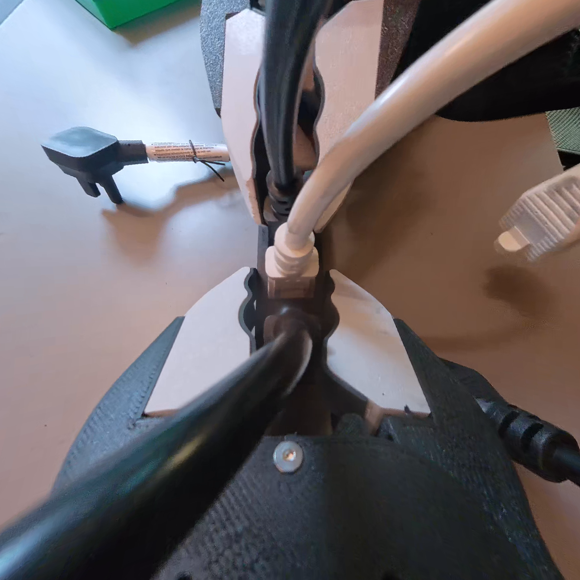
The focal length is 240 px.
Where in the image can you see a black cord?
[219, 392]

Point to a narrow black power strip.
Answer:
(262, 251)

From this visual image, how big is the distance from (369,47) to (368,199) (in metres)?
0.10

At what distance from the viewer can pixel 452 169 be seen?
0.648 ft

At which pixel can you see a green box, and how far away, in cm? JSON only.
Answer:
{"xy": [135, 12], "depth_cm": 26.8}

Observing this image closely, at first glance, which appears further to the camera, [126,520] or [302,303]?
[302,303]

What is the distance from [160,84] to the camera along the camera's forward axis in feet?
0.77

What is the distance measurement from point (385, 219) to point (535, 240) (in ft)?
0.29

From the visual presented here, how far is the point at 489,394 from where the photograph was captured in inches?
3.99

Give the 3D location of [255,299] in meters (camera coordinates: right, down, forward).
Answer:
(-0.018, 0.005, 0.124)

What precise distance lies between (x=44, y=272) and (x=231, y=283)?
151 millimetres

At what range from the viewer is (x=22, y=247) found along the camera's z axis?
0.17 meters

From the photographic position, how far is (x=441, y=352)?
14.8 centimetres

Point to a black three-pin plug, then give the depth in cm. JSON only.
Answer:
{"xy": [81, 157], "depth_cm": 14.5}

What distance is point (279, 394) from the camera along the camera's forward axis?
0.05 m

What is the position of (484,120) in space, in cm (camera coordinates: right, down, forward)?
(17.3, -15.0, 21.5)

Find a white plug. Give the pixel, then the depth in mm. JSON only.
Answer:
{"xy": [290, 276], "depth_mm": 99}

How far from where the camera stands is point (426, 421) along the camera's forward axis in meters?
0.06

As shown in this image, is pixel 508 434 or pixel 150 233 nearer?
pixel 508 434

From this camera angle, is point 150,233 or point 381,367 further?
point 150,233

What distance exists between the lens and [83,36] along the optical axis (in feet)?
0.86

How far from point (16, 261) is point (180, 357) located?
0.19m

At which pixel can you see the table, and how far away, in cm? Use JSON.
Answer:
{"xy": [94, 314], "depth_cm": 15.7}
